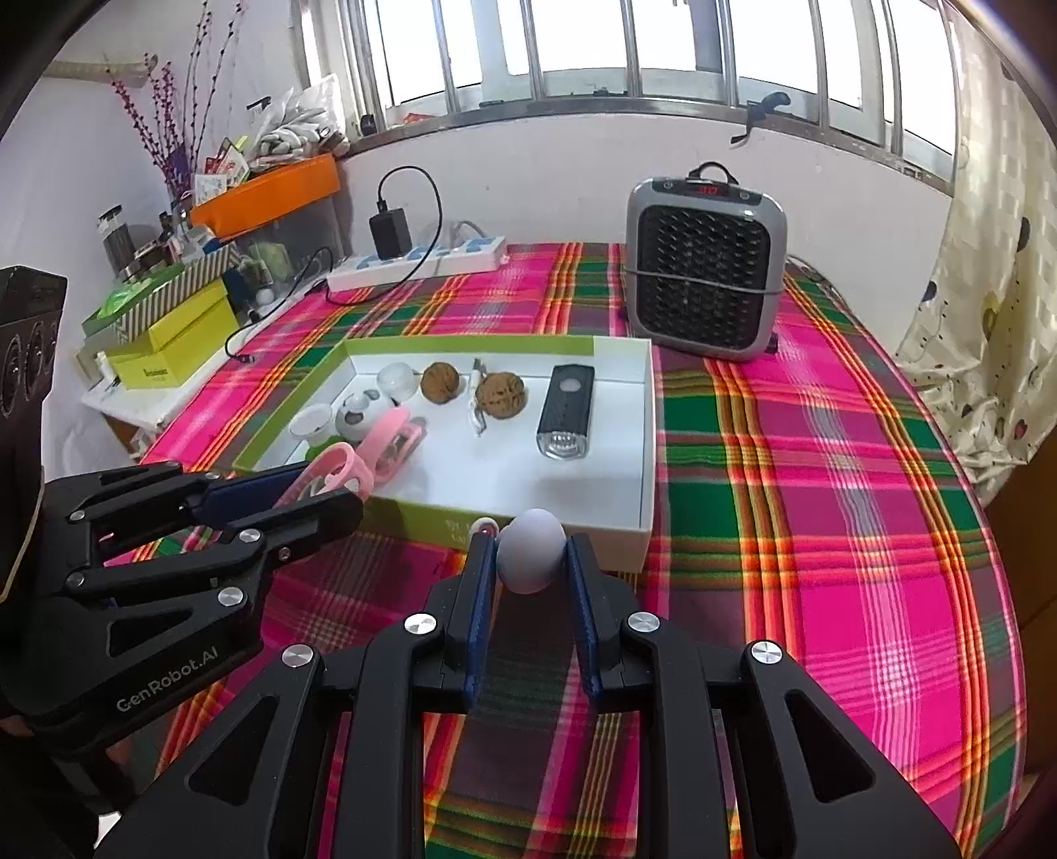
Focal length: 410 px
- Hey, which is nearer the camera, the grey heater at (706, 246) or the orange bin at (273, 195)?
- The grey heater.
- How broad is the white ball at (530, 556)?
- 1.8 centimeters.
